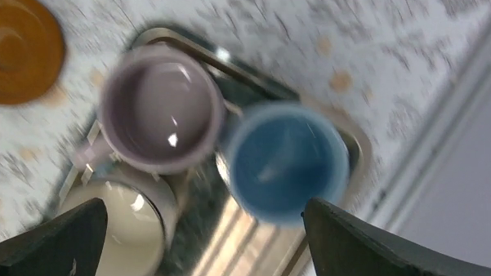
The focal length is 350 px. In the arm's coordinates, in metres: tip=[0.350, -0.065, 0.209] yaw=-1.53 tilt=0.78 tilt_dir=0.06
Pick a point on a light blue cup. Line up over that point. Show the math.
Light blue cup: pixel (283, 151)
Going straight down, the gripper lands at: (211, 160)
Error right in the picture ~ 0.071 m
Error up in the picture ~ 0.009 m
Picture right, in the arm's axes = (cos(yaw), sin(yaw)) = (cos(-1.53), sin(-1.53)) = (0.041, -0.999)
Picture up, in the arm's axes = (-sin(yaw), cos(yaw)) = (0.999, 0.041)
Move = error right * picture right + error up * picture up = 0.071 * (0.041, -0.999) + 0.009 * (0.999, 0.041) = (0.012, -0.071) m
New position = tip + move = (0.350, -0.065) + (0.012, -0.071) = (0.362, -0.136) m
Length of the move = sqrt(0.012**2 + (-0.071)**2) = 0.072 m
Lined up to begin with (within 0.02 m)? 0.072 >= 0.02, so no
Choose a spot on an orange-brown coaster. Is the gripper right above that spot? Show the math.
Orange-brown coaster: pixel (7, 49)
Going straight down, the gripper lands at: (211, 160)
Error right in the picture ~ -0.194 m
Error up in the picture ~ 0.108 m
Picture right, in the arm's axes = (cos(yaw), sin(yaw)) = (cos(-1.53), sin(-1.53)) = (0.041, -0.999)
Picture up, in the arm's axes = (-sin(yaw), cos(yaw)) = (0.999, 0.041)
Move = error right * picture right + error up * picture up = -0.194 * (0.041, -0.999) + 0.108 * (0.999, 0.041) = (0.100, 0.198) m
New position = tip + move = (0.350, -0.065) + (0.100, 0.198) = (0.450, 0.133) m
Length of the move = sqrt(0.100**2 + 0.198**2) = 0.222 m
Lined up (within 0.02 m)? 0.222 >= 0.02, so no
